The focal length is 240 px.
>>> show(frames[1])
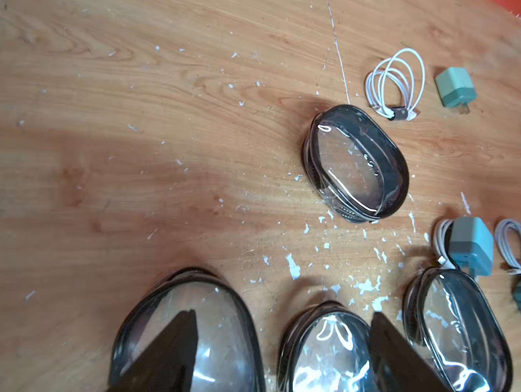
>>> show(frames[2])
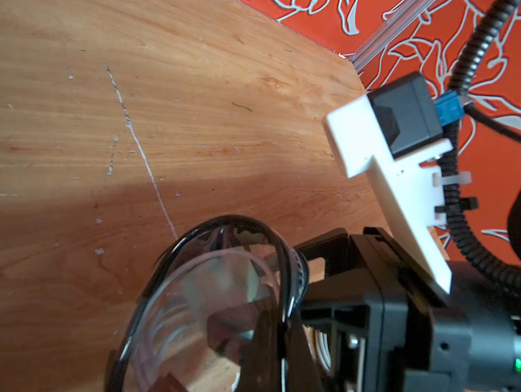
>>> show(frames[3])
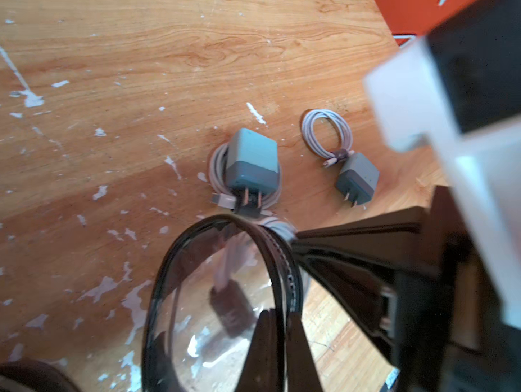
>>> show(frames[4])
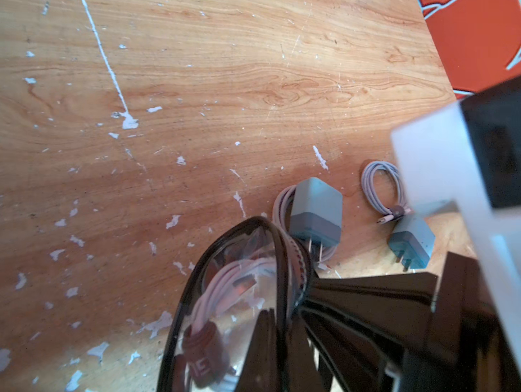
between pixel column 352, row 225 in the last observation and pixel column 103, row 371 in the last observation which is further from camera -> Pixel column 352, row 225 in the last observation
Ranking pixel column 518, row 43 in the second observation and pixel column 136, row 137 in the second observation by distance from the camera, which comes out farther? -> Pixel column 518, row 43 in the second observation
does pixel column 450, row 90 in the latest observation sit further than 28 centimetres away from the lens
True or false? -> True
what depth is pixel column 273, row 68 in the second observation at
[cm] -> 36.9 centimetres
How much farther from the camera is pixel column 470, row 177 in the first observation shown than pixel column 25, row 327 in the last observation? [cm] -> 15.4 centimetres
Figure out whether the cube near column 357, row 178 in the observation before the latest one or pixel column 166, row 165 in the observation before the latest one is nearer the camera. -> Pixel column 166, row 165 in the observation before the latest one
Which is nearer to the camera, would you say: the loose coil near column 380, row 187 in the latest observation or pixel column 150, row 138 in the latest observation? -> Pixel column 150, row 138 in the latest observation
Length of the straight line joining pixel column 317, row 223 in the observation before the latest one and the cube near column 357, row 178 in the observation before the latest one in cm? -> 6.5 centimetres
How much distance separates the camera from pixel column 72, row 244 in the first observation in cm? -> 16.4 centimetres
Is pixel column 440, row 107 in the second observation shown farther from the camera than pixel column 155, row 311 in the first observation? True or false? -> False
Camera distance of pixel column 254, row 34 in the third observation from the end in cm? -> 37.7 centimetres
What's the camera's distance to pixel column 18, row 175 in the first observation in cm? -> 16.4 centimetres
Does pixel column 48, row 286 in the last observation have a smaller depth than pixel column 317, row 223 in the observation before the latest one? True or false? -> True
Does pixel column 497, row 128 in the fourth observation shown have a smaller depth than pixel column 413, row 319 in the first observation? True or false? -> True
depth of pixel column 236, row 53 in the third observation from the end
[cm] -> 32.7 centimetres
